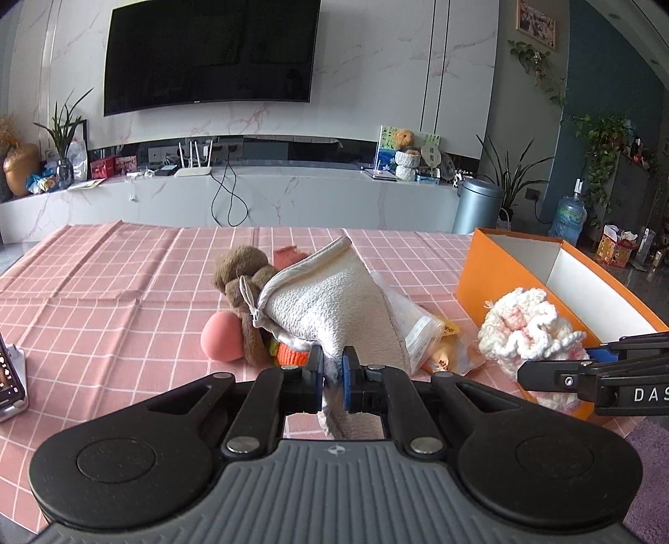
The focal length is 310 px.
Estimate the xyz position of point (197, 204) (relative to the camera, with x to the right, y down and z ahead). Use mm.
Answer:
(-692, -384, 1442)

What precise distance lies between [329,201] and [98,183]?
1306mm

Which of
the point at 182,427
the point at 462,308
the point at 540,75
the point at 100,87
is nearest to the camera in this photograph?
the point at 182,427

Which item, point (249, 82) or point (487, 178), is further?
point (487, 178)

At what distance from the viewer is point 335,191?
153.7cm

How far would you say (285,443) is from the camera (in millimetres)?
57

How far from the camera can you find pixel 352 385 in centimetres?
10.8

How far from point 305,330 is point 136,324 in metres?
0.29

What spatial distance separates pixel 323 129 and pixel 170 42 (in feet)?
3.32

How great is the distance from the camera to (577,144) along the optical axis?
1.76 m

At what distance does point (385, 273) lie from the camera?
49.2 centimetres

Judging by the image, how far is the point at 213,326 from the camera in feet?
0.94

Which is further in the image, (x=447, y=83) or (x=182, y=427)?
(x=447, y=83)

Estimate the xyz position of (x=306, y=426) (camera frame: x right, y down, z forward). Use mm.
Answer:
(-24, 127, 250)

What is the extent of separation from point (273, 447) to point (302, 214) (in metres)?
1.57

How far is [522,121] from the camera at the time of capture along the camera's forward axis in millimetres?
1679

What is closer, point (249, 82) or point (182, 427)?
point (182, 427)

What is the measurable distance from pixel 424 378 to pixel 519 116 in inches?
85.69

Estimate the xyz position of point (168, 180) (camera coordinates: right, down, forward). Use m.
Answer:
(-0.831, -0.497, 1.349)

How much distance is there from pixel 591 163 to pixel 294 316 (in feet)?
9.33

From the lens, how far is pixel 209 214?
4.865ft

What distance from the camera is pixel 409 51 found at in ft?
4.57

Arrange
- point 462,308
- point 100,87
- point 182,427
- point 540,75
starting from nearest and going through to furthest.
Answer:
1. point 182,427
2. point 462,308
3. point 100,87
4. point 540,75
